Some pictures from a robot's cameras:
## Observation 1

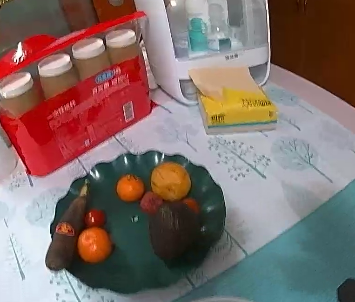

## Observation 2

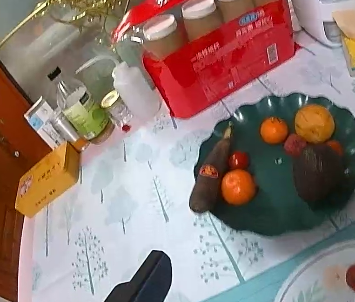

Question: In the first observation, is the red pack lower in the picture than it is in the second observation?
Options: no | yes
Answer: yes

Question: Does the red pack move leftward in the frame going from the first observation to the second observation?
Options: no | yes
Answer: no

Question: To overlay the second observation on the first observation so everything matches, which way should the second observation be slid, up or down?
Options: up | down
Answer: down

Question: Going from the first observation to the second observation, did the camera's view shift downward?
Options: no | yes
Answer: yes

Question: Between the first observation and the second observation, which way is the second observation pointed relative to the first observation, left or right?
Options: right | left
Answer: left

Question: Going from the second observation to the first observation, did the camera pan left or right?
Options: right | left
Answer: right

